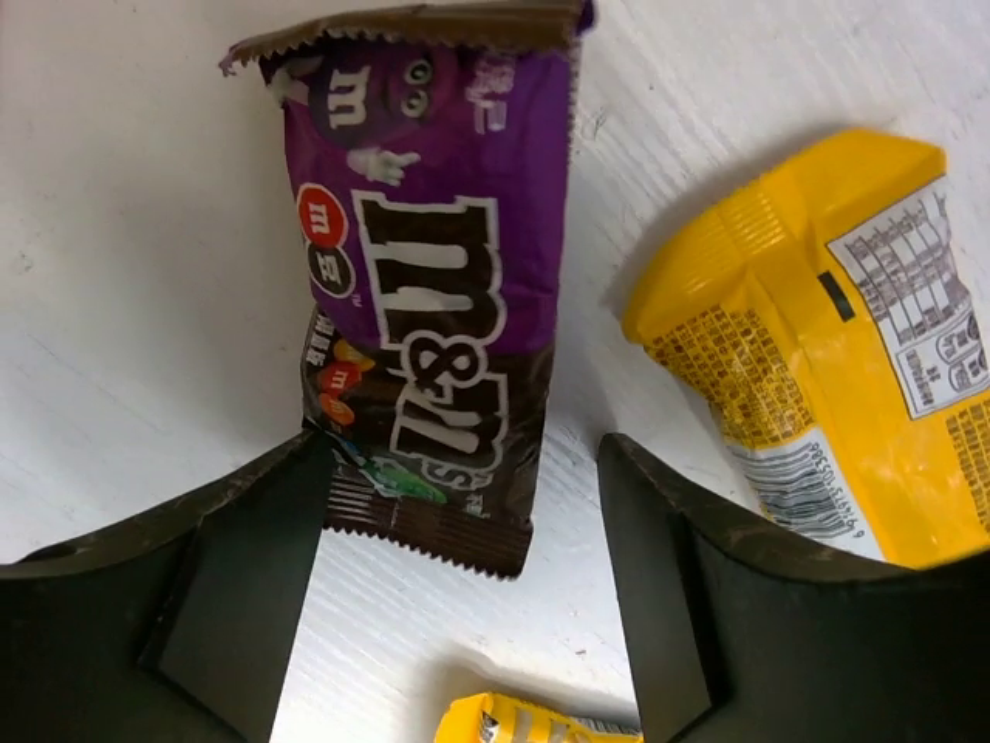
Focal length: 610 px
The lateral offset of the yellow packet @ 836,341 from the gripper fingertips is 7.1 cm right.
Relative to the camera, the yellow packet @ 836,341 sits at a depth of 11.2 cm.
